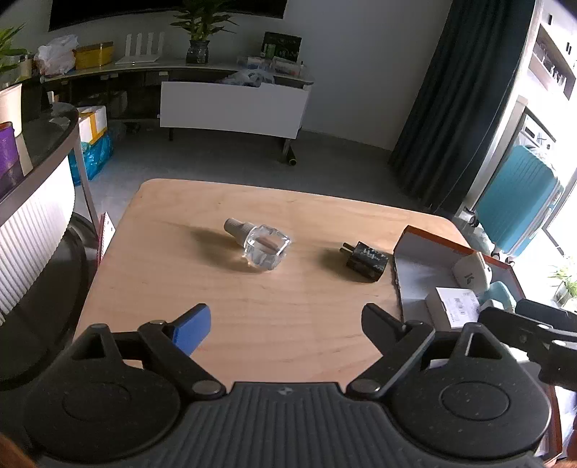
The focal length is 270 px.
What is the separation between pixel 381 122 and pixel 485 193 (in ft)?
2.480

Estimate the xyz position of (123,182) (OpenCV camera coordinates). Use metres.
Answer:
(-0.654, -0.257, 0.909)

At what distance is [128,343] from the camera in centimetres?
7.8

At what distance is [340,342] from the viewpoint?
23.8 cm

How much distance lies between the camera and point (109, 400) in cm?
4.9

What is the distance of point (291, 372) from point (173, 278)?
142mm

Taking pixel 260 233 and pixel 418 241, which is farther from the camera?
pixel 418 241

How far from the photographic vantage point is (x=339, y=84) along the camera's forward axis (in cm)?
126.6

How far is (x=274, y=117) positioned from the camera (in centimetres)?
98.0

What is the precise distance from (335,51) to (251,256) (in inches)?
53.30

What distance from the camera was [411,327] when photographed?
0.095m

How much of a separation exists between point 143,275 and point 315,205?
0.829ft

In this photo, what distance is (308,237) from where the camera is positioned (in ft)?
1.115

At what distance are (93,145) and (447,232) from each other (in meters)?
1.214

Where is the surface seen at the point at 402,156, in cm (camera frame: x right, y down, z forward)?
(64.9, -52.0, 139.2)

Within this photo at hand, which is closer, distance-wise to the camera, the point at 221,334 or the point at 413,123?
the point at 221,334

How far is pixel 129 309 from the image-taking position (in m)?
0.211

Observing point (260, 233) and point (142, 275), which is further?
point (260, 233)

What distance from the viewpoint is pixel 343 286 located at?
0.954 feet

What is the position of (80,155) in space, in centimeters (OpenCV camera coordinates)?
(-48.7, -21.5, 46.9)

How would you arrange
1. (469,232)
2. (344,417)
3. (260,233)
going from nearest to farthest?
(344,417), (260,233), (469,232)

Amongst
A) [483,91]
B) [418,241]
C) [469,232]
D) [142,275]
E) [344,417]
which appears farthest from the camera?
[469,232]

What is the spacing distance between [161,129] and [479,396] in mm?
1586
